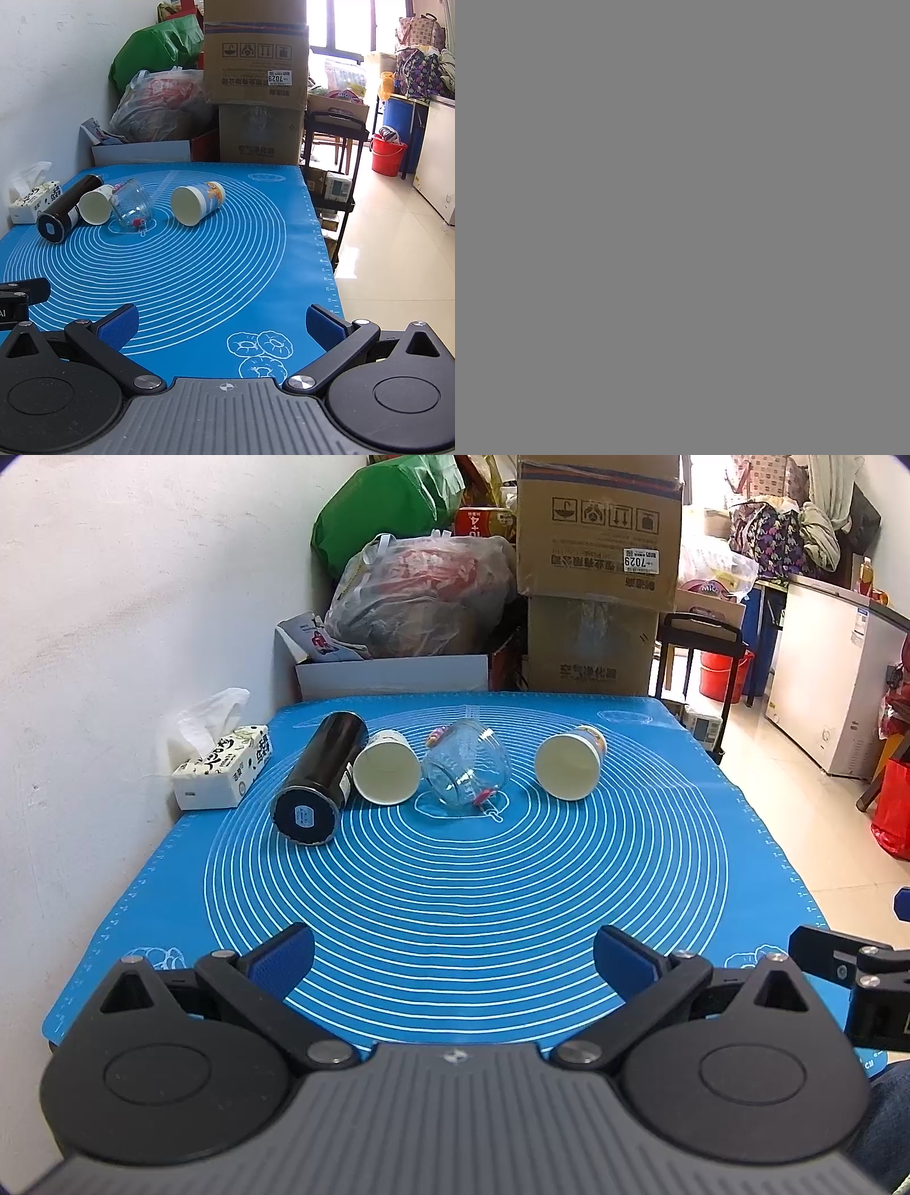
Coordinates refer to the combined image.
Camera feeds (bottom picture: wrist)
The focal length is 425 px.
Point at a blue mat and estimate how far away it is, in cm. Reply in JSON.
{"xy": [467, 888], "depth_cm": 34.2}
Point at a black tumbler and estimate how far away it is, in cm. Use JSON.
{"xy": [319, 785], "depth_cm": 36.8}
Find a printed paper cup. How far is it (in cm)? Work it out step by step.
Pixel: (569, 770)
Edge pixels: (536, 754), (601, 768)
Size in pixels = √((601 - 536)² + (768 - 754)²) = 66 px
True size ≈ 6.8 cm
Distance = focal length × true size / size in pixels = 425 × 6.8 / 66 = 43.8 cm
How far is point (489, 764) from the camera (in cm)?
39.8
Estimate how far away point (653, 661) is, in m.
0.696
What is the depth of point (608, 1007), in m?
0.245
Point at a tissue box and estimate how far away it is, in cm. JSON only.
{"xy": [225, 771], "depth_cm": 42.6}
